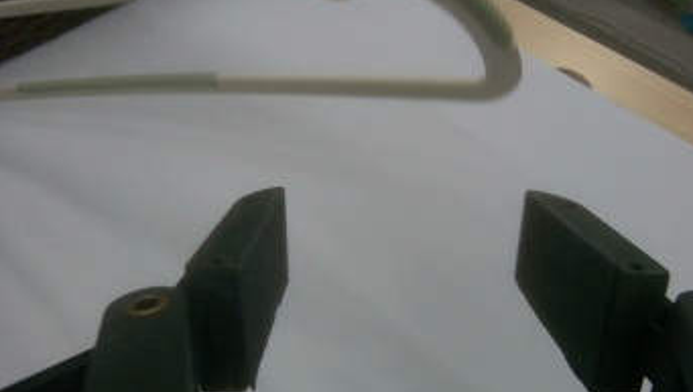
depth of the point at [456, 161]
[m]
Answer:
0.34
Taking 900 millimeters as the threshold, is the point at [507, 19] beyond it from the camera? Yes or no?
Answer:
No
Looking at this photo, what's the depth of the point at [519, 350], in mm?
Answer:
265
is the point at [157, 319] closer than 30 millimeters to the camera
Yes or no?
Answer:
No
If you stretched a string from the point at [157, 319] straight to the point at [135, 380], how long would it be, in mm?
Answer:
11
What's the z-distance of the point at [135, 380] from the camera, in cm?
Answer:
5
